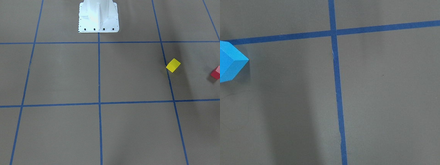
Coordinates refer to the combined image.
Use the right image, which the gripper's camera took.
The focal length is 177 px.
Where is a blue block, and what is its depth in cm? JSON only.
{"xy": [224, 61], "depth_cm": 27.1}
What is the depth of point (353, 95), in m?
0.330
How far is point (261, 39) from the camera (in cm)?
32.0
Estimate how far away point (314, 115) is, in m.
0.333
